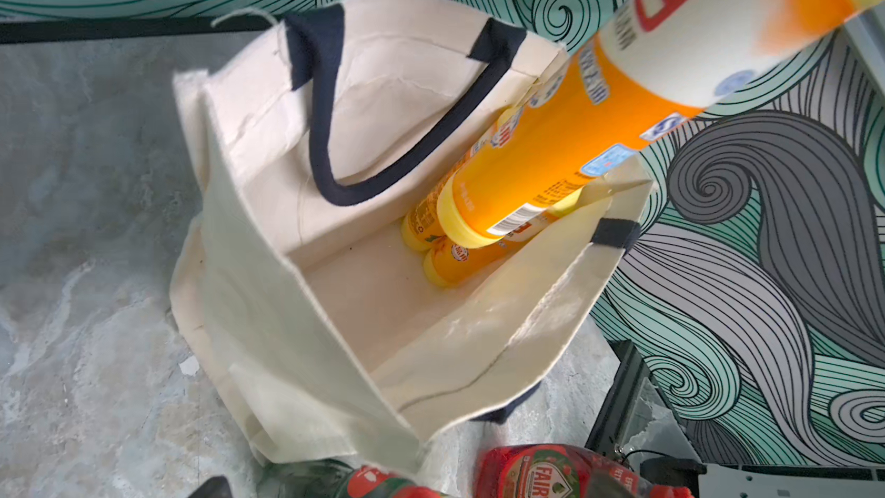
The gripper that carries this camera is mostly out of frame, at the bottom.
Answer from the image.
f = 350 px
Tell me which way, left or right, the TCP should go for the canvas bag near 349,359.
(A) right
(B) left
(B)
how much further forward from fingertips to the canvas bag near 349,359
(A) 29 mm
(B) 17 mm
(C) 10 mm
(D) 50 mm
(A)
